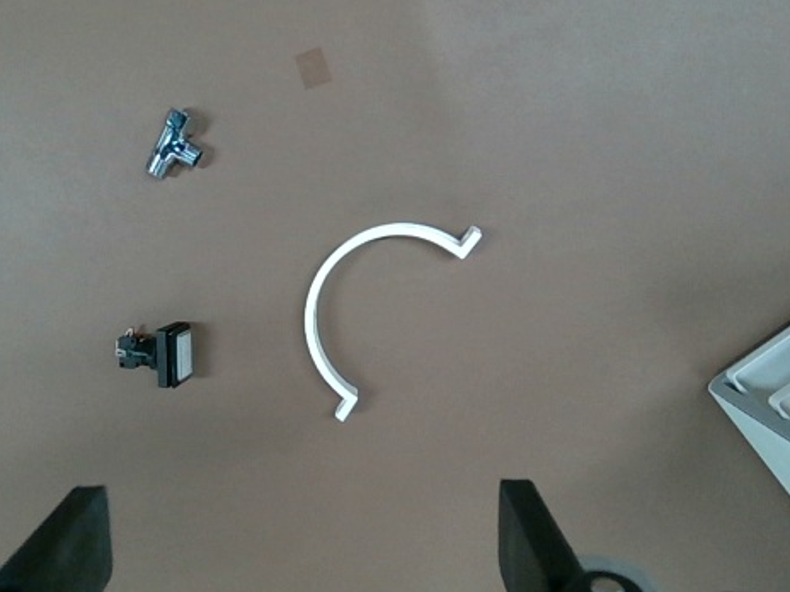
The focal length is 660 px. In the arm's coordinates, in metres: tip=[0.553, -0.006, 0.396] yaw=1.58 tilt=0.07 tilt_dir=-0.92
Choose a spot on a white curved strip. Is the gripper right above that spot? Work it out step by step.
White curved strip: pixel (395, 230)
Going straight down, the gripper lands at: (362, 260)
Offset right in the picture ~ 0.028 m
Offset up in the picture ~ 0.026 m
Picture right, in the arm's axes = (cos(yaw), sin(yaw)) = (cos(1.58), sin(1.58)) = (-0.009, 1.000)
Picture up, in the arm's axes = (-sin(yaw), cos(yaw)) = (-1.000, -0.009)
Move = offset right * picture right + offset up * picture up = 0.028 * (-0.009, 1.000) + 0.026 * (-1.000, -0.009) = (-0.026, 0.028) m
New position = tip + move = (0.553, -0.006) + (-0.026, 0.028) = (0.527, 0.022) m
Length of the move = sqrt((-0.026)**2 + 0.028**2) = 0.038 m
Lined up (within 0.02 m)? 0.038 >= 0.02, so no
